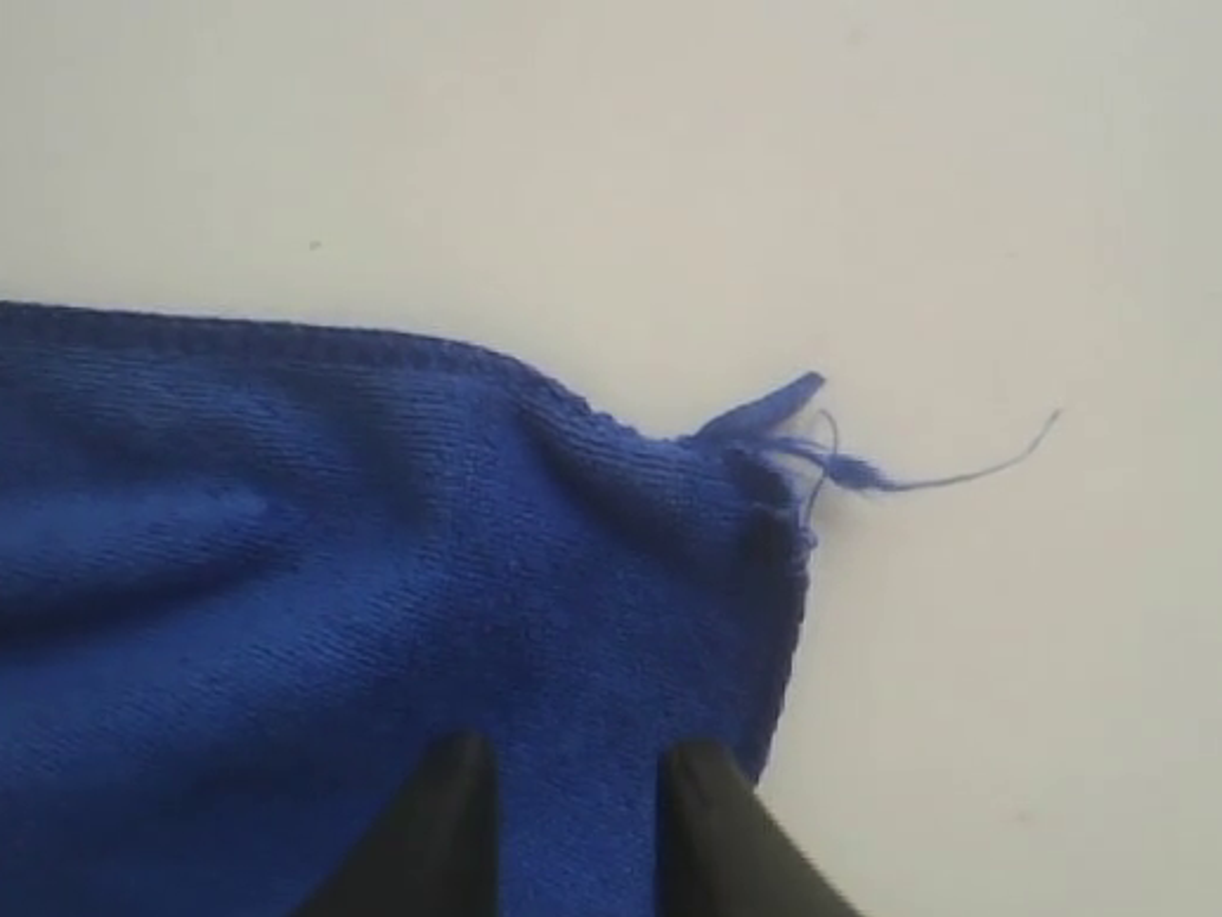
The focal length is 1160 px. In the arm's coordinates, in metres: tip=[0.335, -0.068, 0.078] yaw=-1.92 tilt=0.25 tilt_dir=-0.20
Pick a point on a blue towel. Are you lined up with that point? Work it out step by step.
Blue towel: at (166, 580)
Where the gripper would land: (576, 669)
Gap right in the image ≈ -0.065 m
Gap up in the image ≈ 0.014 m
Image right, in the arm's axes = (cos(yaw), sin(yaw)) = (cos(-1.92), sin(-1.92)) = (-0.342, -0.940)
Image up, in the arm's axes = (-sin(yaw), cos(yaw)) = (0.940, -0.342)
Move = gap right × image right + gap up × image up = -0.065 × (-0.342, -0.940) + 0.014 × (0.940, -0.342) = (0.035, 0.056) m
Target = tip + move = (0.335, -0.068) + (0.035, 0.056) = (0.370, -0.012) m
Distance to move = √(0.035² + 0.056²) = 0.066 m
Lined up (within 0.02 m)? 0.066 ≥ 0.02, so no
